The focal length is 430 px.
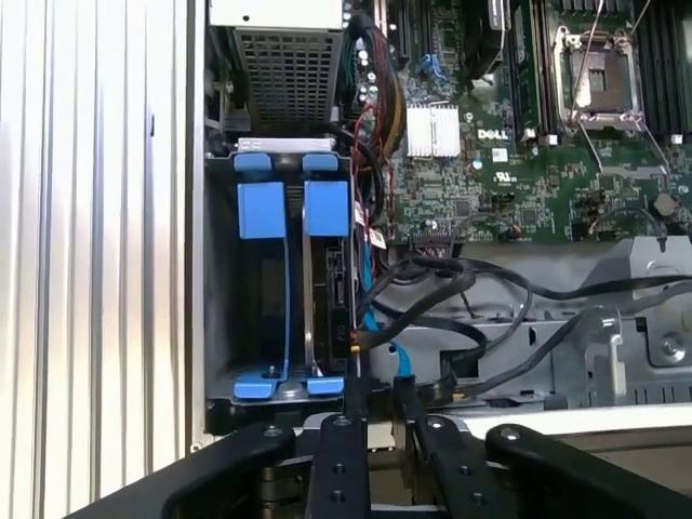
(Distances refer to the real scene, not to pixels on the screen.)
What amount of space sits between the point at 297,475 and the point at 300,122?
0.837 ft

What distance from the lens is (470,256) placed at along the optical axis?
35.9 cm

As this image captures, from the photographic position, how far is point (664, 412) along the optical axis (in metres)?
0.197

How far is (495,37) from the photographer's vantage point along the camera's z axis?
0.297 m

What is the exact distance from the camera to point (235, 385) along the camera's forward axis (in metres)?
0.186

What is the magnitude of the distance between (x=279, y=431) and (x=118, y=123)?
33.7 cm

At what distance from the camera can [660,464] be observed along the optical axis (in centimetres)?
19.2

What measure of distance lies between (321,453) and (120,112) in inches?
13.94

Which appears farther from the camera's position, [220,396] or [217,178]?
[217,178]

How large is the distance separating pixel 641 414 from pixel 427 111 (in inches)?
10.15

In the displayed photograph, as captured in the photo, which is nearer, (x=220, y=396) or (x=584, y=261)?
(x=220, y=396)

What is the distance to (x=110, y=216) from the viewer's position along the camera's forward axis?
1.111ft

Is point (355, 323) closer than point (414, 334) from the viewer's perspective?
Yes

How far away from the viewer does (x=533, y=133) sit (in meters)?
0.344

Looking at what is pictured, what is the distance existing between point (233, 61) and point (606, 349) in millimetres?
242

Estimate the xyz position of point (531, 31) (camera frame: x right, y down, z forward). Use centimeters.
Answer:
(15.5, -19.5, 35.3)

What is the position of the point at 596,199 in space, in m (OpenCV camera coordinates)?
(0.214, -0.056, 0.361)

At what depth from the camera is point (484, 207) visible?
1.157 feet

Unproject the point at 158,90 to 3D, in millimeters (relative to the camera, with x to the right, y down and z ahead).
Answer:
(-156, -146, 355)

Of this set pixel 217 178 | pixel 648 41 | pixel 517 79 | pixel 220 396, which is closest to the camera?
pixel 220 396

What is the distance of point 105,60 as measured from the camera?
1.154 feet

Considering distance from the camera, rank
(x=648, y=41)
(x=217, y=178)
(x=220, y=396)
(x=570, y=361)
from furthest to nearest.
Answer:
(x=648, y=41)
(x=570, y=361)
(x=217, y=178)
(x=220, y=396)
